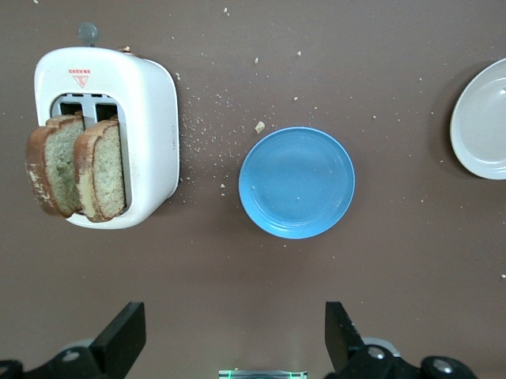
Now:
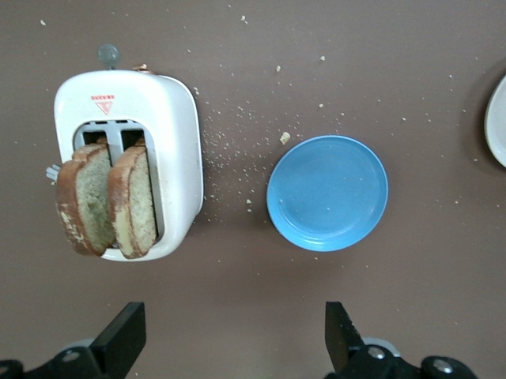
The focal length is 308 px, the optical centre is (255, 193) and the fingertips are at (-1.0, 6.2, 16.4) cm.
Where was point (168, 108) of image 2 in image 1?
[142, 86]
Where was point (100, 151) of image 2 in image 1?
[75, 121]
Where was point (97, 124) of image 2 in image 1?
[74, 96]
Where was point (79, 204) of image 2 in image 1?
[47, 166]
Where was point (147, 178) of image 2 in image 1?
[117, 150]
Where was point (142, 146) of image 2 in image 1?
[115, 120]
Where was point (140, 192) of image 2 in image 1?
[108, 162]
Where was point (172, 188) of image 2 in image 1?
[141, 161]
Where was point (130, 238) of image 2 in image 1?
[93, 200]
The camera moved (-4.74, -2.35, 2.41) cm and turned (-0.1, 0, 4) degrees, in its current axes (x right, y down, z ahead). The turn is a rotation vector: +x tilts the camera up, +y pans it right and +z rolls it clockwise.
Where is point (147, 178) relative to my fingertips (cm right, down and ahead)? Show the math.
In image 1: (117, 150)
Lens distortion: small
With the camera's turn undone = (117, 150) rotated by (0.1, 0, -4) degrees = (114, 159)
Parallax in x = 114 - 147 = -33 px
Pixels from centre = 114 - 255 = -141 px
Depth = (focal length · move right - pixels from centre · move ahead) / parallax = (308 · (-4.74) - (-141) · 2.41) / (-33) = (-1459.92 - (-339.81)) / (-33) = -1120.11 / (-33) = 33.9 cm
Right of the camera = (x - centre x) · depth / focal length = (147 - 255) · 33.9 / 308 = -11.9 cm
Down from the camera = (y - centre y) · depth / focal length = (178 - 193) · 33.9 / 308 = -1.7 cm
From the fingertips = (right, down, depth) - fingertips = (-11.9, -1.7, 33.9) - (-1.0, 6.2, 16.4) = (-10.9, -7.9, 17.5) cm
Between the fingers? no
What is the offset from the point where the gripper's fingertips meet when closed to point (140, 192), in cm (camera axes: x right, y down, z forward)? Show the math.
In image 1: (108, 162)
Lens distortion: small
With the camera's turn undone = (108, 162) rotated by (0.1, 0, -4) degrees = (106, 172)
Parallax in x = 106 - 140 = -34 px
Pixels from centre = 106 - 255 = -149 px
Depth = (focal length · move right - pixels from centre · move ahead) / parallax = (308 · (-4.74) - (-149) · 2.41) / (-34) = (-1459.92 - (-359.09)) / (-34) = -1100.83 / (-34) = 32.4 cm
Right of the camera = (x - centre x) · depth / focal length = (140 - 255) · 32.4 / 308 = -12.1 cm
Down from the camera = (y - centre y) · depth / focal length = (192 - 193) · 32.4 / 308 = -0.1 cm
From the fingertips = (right, down, depth) - fingertips = (-12.1, -0.1, 32.4) - (-1.0, 6.2, 16.4) = (-11.1, -6.3, 16.0) cm
Between the fingers? no
